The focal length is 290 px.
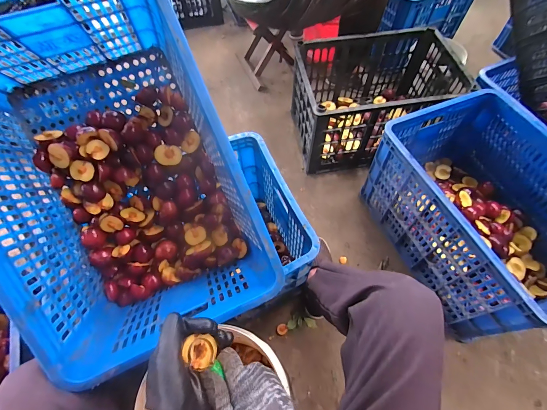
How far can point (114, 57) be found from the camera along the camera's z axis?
62.2 cm

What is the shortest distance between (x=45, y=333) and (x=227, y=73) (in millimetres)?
1219

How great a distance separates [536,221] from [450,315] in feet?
1.213

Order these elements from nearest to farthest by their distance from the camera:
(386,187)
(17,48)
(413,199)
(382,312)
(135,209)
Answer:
(382,312) < (17,48) < (135,209) < (413,199) < (386,187)

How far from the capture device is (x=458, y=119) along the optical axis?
86.6 centimetres

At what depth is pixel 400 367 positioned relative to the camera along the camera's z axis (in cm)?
36.8

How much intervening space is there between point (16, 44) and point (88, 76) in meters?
0.170

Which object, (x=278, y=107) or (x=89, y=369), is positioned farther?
(x=278, y=107)

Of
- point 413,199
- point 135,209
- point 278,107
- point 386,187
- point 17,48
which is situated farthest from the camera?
point 278,107

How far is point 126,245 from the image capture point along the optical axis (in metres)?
0.645

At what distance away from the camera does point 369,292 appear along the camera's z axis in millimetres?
449

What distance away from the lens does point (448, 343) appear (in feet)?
2.531

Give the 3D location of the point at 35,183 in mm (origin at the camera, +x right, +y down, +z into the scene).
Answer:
(-464, -42, 570)

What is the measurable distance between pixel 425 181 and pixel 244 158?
462 millimetres

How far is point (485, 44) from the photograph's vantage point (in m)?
1.400

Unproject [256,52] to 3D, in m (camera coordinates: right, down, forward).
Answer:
(-0.077, -0.695, 1.333)

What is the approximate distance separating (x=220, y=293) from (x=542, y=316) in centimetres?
57.3

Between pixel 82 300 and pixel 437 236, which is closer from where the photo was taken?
pixel 82 300

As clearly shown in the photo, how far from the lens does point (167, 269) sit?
655 mm

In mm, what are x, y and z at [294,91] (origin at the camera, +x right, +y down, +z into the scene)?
(78, -414, 1068)

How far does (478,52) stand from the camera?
1350 mm

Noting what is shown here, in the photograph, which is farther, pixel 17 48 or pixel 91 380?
pixel 17 48

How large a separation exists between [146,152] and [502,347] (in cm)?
100.6
